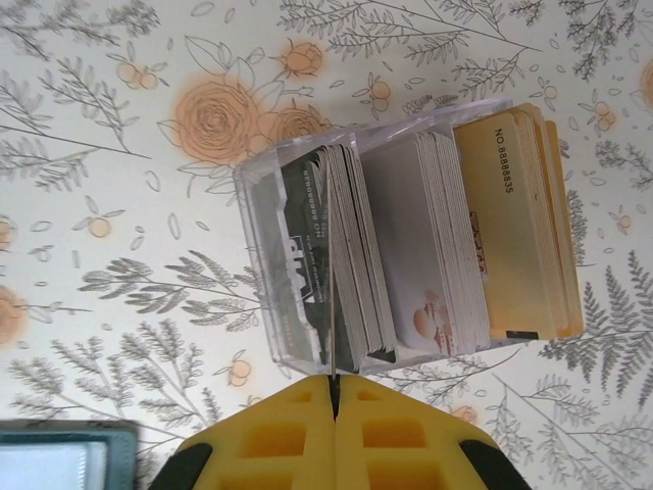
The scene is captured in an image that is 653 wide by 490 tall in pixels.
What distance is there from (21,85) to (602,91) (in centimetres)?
32.2

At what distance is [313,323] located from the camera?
0.17m

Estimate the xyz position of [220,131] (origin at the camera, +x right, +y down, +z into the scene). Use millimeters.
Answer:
(-56, -58, 203)

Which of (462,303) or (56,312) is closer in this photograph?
(462,303)

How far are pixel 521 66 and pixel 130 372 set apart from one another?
0.28 metres

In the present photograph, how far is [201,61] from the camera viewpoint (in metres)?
0.20

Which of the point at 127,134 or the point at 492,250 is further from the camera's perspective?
the point at 127,134

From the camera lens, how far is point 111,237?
0.19 metres

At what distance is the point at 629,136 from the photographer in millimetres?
249

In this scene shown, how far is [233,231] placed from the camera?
8.06 inches

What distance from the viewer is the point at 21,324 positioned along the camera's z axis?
187 mm

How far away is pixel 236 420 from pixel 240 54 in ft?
0.62

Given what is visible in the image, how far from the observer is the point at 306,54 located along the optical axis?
211 millimetres

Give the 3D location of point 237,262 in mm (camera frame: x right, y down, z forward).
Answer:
(-47, 9, 205)

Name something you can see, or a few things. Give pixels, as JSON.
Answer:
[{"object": "clear box", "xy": [267, 255]}]

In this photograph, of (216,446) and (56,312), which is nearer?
(216,446)

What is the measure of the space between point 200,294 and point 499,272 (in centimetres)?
14.1

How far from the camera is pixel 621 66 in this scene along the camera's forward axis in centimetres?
24.8
